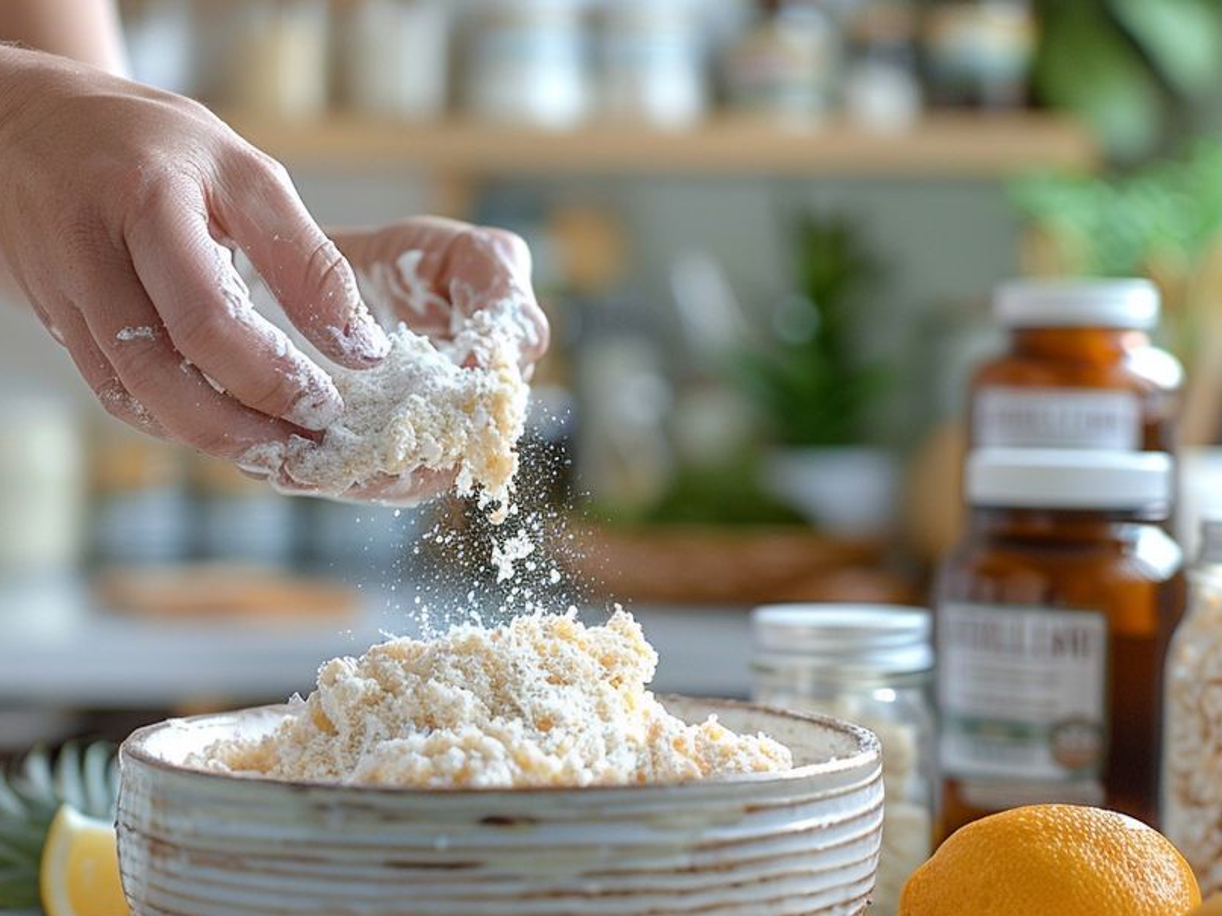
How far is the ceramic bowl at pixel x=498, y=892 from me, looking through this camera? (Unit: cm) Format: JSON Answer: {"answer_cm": 64.8}
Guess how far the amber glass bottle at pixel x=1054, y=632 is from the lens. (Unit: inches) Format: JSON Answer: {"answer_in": 35.5}
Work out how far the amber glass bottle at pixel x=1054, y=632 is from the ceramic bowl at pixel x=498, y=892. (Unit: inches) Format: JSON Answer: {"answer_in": 11.8}
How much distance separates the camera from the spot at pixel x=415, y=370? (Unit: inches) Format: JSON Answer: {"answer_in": 30.7}
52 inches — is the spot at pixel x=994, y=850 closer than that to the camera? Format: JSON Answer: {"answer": true}
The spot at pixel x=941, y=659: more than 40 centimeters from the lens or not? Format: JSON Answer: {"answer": true}
